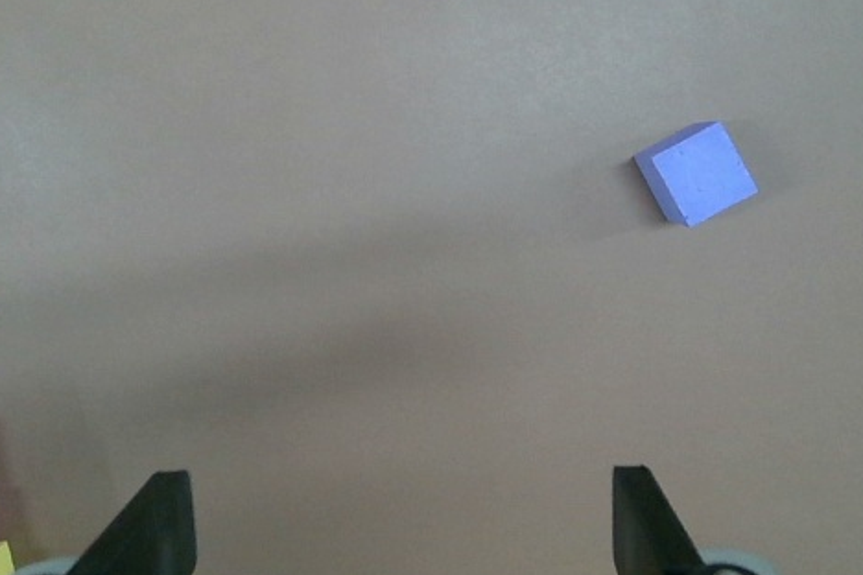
Where's the purple block located at (694, 174) relative to the claw, left or right?
(A) left
(B) right
Answer: B
Report the purple block located at (694, 174)'s offset above or below the gripper's aim line in the gripper frame.
(A) down by 5.0 centimeters
(B) up by 5.0 centimeters
Answer: B
Along the direction of approach, how far does the purple block located at (694, 174) lie ahead of the tips?
(A) 59.7 centimeters
(B) 37.5 centimeters
Answer: B
